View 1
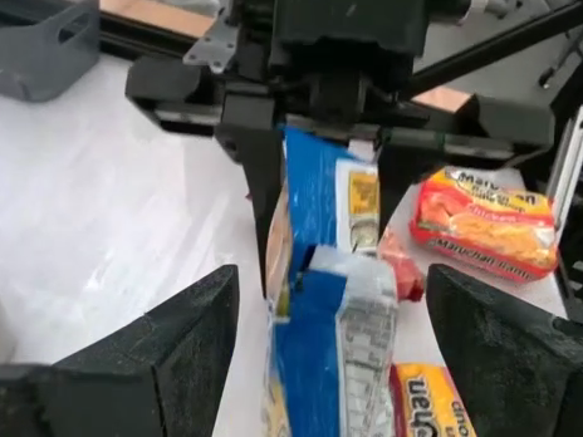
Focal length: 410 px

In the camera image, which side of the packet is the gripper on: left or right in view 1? left
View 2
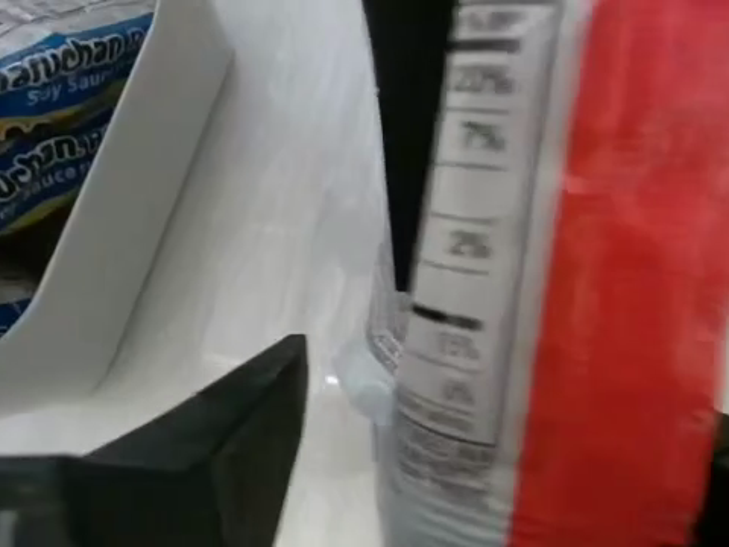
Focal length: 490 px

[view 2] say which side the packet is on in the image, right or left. left
